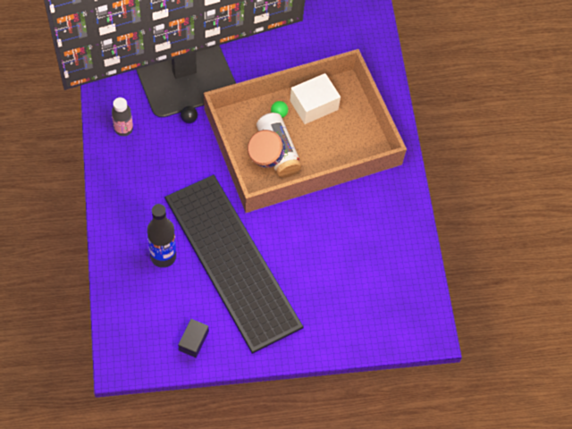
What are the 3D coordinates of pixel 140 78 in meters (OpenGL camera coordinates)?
(-0.357, 0.335, -2.789)

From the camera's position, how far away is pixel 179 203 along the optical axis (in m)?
2.632

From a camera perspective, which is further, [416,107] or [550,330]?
[416,107]

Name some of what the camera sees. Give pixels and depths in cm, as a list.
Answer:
- bottle [121, 117]: 265.1 cm
- can [266, 148]: 262.5 cm

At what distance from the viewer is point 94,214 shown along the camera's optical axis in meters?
2.627

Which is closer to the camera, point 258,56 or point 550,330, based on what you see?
point 258,56

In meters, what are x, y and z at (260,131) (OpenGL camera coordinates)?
(-0.059, 0.192, -2.639)

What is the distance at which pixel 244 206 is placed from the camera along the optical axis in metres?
2.637

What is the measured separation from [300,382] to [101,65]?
105.6 centimetres

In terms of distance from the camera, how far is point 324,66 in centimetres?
278.1

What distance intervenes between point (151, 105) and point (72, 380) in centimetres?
82.4

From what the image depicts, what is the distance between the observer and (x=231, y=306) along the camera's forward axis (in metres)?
2.527

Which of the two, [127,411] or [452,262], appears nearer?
[127,411]

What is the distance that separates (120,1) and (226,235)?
57.7cm

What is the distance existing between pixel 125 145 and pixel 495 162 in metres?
1.266

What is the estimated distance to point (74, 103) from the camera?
347.4cm

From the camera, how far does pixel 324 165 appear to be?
2714 millimetres

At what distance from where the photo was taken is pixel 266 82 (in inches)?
108.20
